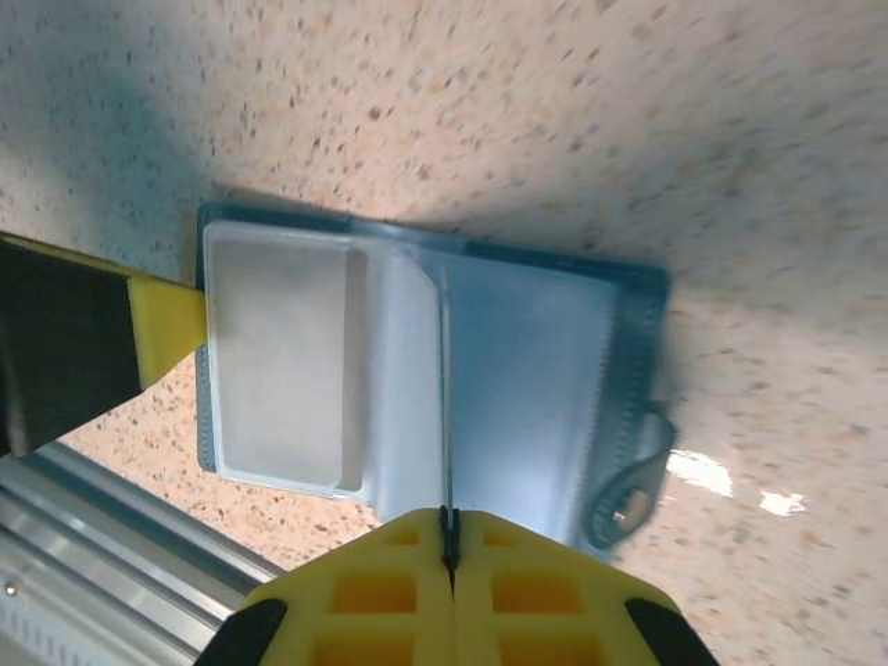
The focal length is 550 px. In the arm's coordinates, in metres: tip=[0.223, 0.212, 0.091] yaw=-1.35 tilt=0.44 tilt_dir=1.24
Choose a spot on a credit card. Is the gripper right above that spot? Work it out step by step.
Credit card: pixel (282, 358)
Spot straight below the gripper: (547, 397)
Offset right in the picture: about -0.092 m
Offset up in the picture: about 0.004 m
Picture right, in the arm's axes = (cos(yaw), sin(yaw)) = (cos(-1.35), sin(-1.35)) = (0.219, -0.976)
Picture up, in the arm's axes = (-sin(yaw), cos(yaw)) = (0.976, 0.219)
Move = offset right * picture right + offset up * picture up = -0.092 * (0.219, -0.976) + 0.004 * (0.976, 0.219) = (-0.016, 0.091) m
New position = tip + move = (0.223, 0.212) + (-0.016, 0.091) = (0.207, 0.303) m
Length of the move = sqrt((-0.016)^2 + 0.091^2) = 0.092 m
Lined up (within 0.02 m)? 0.092 >= 0.02, so no
